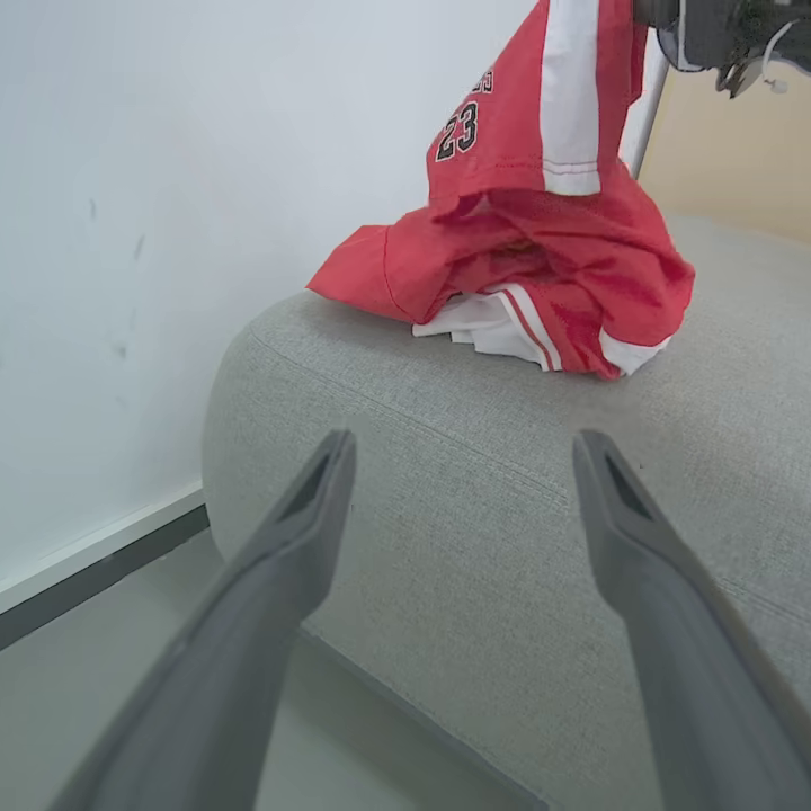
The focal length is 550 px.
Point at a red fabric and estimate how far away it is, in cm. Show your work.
Position in the image: (581, 249)
Edge pixels: (446, 125), (681, 319)
Span in pixels = √((681 - 446)² + (319 - 125)²) = 305 px
Actual span ≈ 19.8 cm
Distance = focal length × actual span / span in pixels = 550 × 19.8 / 305 = 35.7 cm
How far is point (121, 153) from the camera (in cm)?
42.3
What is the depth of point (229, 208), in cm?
52.8
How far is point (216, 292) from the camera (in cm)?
55.6
